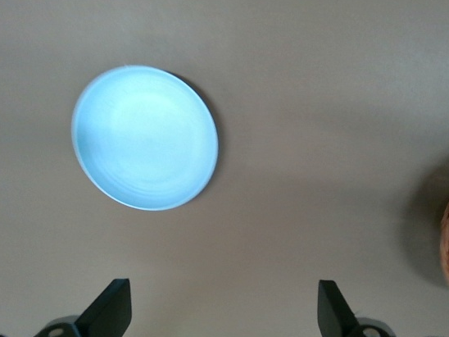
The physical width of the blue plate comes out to 7.9 in.
